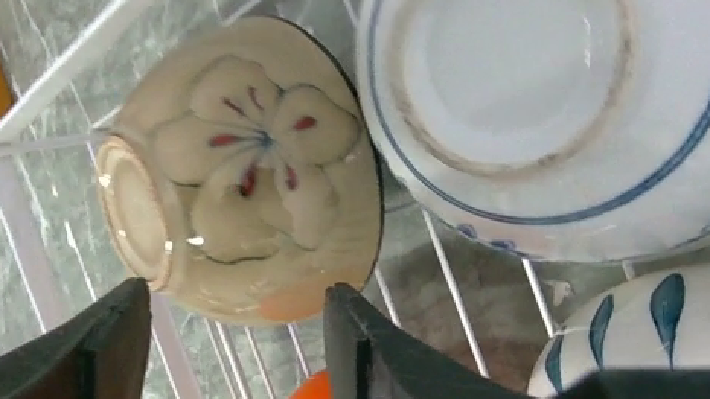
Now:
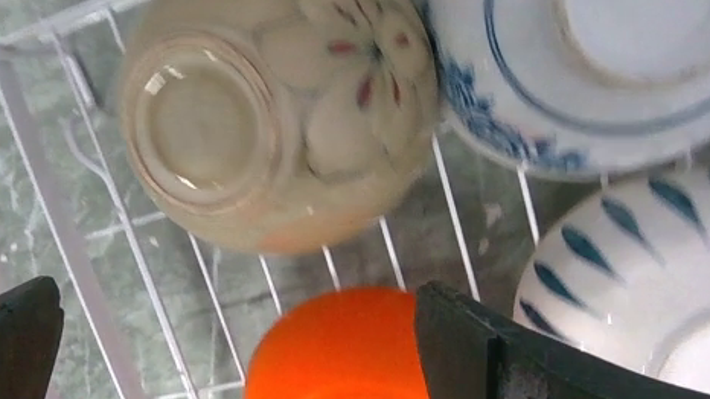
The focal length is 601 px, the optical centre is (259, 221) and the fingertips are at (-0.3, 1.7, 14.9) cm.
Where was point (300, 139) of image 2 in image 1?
[186, 227]
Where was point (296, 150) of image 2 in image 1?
[185, 236]
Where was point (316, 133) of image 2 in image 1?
[200, 221]
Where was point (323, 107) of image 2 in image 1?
[204, 197]
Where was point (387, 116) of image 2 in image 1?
[278, 201]
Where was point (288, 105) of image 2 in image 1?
[174, 197]
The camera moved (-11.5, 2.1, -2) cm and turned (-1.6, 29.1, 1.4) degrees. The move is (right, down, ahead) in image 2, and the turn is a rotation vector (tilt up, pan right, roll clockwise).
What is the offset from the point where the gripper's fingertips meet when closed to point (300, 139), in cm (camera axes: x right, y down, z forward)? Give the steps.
Match in image 1: (186, 227)
Lens distortion: small
Without the rotation = (186, 227) rotated by (1.6, -29.1, -1.4) degrees = (-178, 216)
Shift in x = -178 - 300 = -478 px
Pixels from centre = -178 - 259 = -437 px
Depth = (focal length × move right - pixels from centre × move ahead) / shift = (601 × (-11.5) - (-437) × (-2)) / (-478) = (-6911.5 - 874) / (-478) = -7785.5 / (-478) = 16.3 cm
Right of the camera = (x - centre x) × depth / focal length = (300 - 259) × 16.3 / 601 = 1.1 cm
Down from the camera = (y - centre y) × depth / focal length = (139 - 221) × 16.3 / 601 = -2.2 cm
Offset = (right, down, depth) - fingertips = (1.1, -2.2, 16.3) - (-0.3, 1.7, 14.9) = (1.4, -3.9, 1.4) cm
Between the fingers? no
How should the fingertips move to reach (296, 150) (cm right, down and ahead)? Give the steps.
Match in image 1: (185, 236)
Lens distortion: small
Without the rotation = (185, 236) rotated by (1.6, -29.1, -1.4) degrees = (-179, 227)
Shift in x = -179 - 296 = -475 px
Pixels from centre = -179 - 259 = -438 px
Depth = (focal length × move right - pixels from centre × move ahead) / shift = (601 × (-11.5) - (-438) × (-2)) / (-475) = (-6911.5 - 876) / (-475) = -7787.5 / (-475) = 16.4 cm
Right of the camera = (x - centre x) × depth / focal length = (296 - 259) × 16.4 / 601 = 1.0 cm
Down from the camera = (y - centre y) × depth / focal length = (150 - 221) × 16.4 / 601 = -1.9 cm
Offset = (right, down, depth) - fingertips = (1.0, -1.9, 16.4) - (-0.3, 1.7, 14.9) = (1.3, -3.6, 1.5) cm
Between the fingers? no
